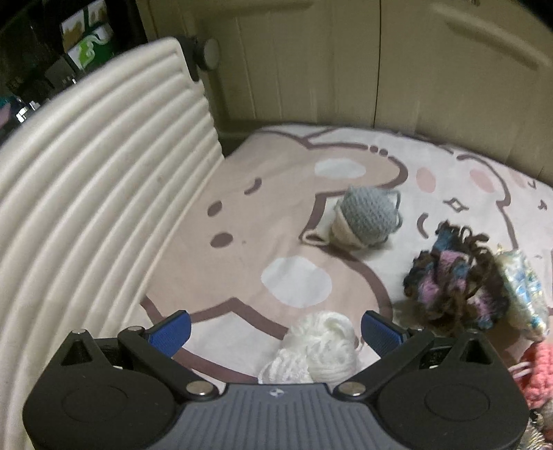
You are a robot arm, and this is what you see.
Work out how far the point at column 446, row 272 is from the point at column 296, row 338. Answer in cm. 11
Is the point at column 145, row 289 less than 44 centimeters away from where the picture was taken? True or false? True
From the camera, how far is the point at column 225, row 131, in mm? 455
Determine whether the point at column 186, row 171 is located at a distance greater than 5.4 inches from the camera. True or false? True
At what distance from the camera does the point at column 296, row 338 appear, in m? 0.15
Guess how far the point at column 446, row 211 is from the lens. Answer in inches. 10
